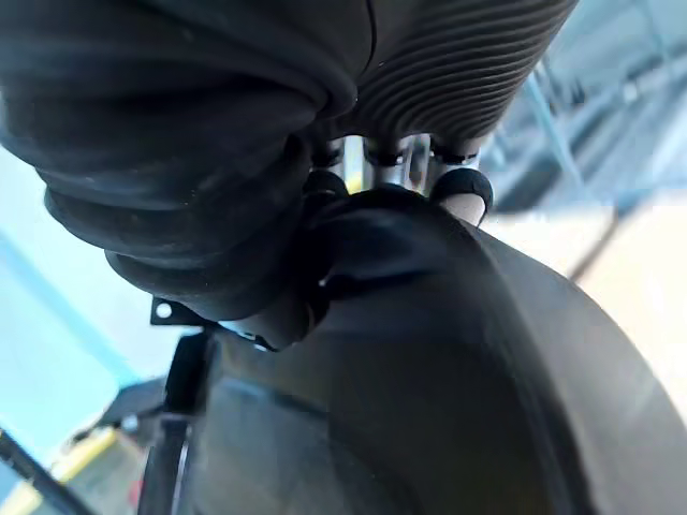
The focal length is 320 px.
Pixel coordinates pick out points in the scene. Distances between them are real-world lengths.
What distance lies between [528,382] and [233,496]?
0.109 m

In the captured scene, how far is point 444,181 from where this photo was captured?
0.390 ft

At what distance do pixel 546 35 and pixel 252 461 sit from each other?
141 millimetres

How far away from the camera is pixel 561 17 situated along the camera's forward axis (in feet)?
0.208

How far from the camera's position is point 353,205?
9.5 cm

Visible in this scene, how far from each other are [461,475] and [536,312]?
0.136ft

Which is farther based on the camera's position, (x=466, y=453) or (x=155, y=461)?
(x=155, y=461)

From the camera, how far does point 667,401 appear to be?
9.0 cm

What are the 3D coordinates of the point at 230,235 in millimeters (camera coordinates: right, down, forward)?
(-20, -7, 62)

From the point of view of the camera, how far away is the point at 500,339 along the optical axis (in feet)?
0.247

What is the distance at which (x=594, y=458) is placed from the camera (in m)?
0.067

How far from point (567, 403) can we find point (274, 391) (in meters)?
0.082

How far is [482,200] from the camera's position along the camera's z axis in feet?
0.397

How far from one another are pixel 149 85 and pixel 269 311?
54mm

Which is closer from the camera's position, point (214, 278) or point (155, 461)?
point (214, 278)

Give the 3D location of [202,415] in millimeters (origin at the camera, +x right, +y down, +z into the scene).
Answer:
(-59, 65, 146)

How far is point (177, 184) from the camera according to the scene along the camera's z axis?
51 millimetres

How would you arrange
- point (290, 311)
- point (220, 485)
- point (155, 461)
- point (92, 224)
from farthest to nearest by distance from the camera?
point (155, 461), point (220, 485), point (290, 311), point (92, 224)

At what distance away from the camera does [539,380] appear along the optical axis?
71 millimetres

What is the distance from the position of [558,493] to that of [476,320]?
0.037 meters

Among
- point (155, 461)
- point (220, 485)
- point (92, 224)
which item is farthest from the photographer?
point (155, 461)

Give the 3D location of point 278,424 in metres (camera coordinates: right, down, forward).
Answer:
(-0.018, 0.050, 0.105)
